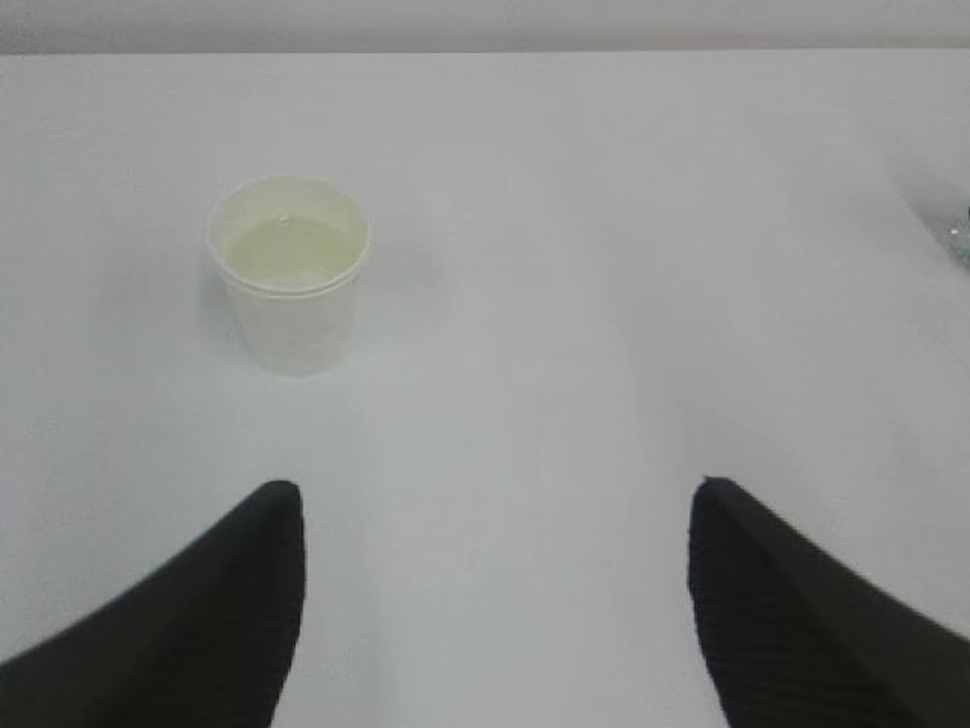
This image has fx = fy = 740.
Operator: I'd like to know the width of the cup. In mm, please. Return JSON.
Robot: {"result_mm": 68}
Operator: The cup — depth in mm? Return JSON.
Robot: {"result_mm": 381}
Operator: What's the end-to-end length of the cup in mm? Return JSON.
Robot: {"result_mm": 99}
